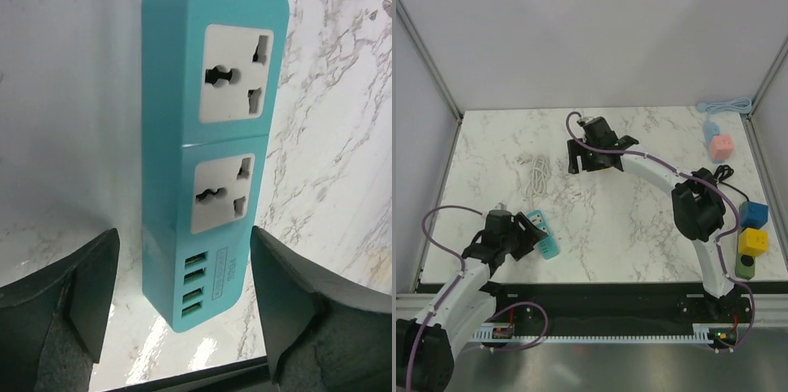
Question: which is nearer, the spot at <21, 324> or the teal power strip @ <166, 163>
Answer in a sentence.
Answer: The spot at <21, 324> is closer to the camera.

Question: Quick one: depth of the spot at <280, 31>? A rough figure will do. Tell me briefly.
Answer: Around 13 centimetres.

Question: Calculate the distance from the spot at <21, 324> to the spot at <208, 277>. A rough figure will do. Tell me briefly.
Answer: About 11 centimetres apart.

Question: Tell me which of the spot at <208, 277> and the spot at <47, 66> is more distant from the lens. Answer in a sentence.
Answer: The farther one is the spot at <208, 277>.

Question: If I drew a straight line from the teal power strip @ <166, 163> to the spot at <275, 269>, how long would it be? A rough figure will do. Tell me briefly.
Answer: roughly 6 centimetres

